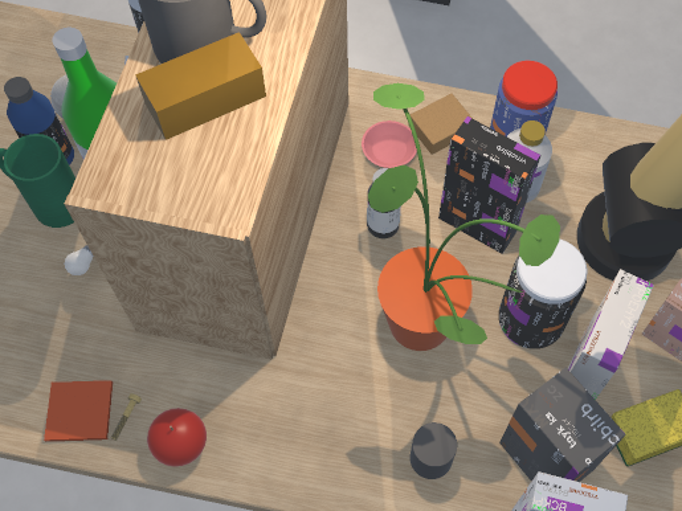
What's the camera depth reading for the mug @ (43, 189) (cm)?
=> 114.3 cm.
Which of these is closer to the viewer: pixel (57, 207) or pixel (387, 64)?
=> Pixel (57, 207).
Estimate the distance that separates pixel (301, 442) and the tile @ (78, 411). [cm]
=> 26.0 cm.
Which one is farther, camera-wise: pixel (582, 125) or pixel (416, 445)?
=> Pixel (582, 125).
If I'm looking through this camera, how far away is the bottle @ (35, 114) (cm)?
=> 116.2 cm.
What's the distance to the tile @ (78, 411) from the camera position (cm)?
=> 110.4 cm.
